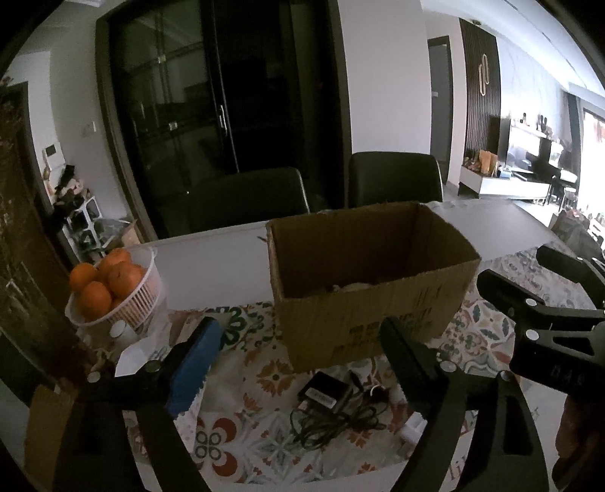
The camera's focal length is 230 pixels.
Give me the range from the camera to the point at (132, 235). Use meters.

1.373 meters

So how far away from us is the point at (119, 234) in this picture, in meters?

1.259 meters

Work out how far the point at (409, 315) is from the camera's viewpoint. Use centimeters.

23.5 centimeters

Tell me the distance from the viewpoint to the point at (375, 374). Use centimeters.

27.0 centimeters

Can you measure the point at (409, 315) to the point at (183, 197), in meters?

1.660 meters

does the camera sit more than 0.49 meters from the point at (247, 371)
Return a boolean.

false

